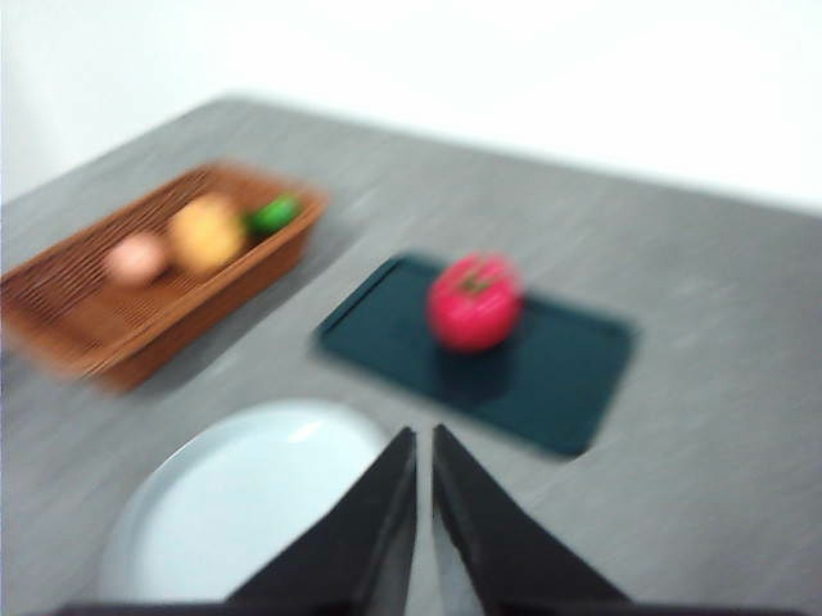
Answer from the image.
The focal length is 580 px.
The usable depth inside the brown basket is 5.9 centimeters.
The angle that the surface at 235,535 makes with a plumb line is 88 degrees.
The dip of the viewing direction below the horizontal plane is 41 degrees.
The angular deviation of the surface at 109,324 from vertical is 90 degrees.
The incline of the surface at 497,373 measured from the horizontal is 1 degree.
